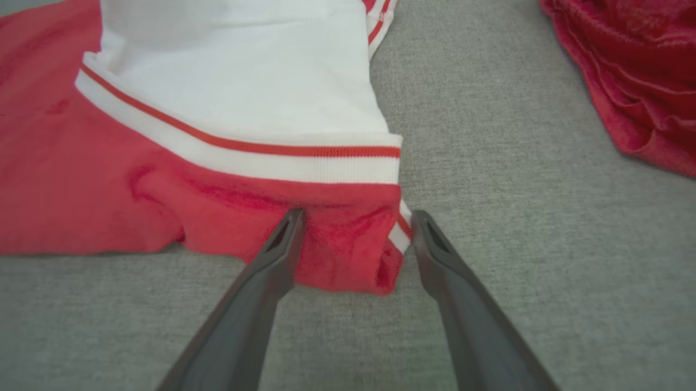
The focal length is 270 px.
Give the 3D distance separating the spot at pixel (249, 218) and the spot at pixel (623, 136). I need it in centimetres. -> approximately 15.9cm
how far the spot at pixel (286, 163) from the spot at pixel (150, 240)
I need it in centimetres. -> approximately 6.3cm
What is the distance between the camera and the spot at pixel (425, 145)? I need it in centimetres. -> approximately 11.8cm
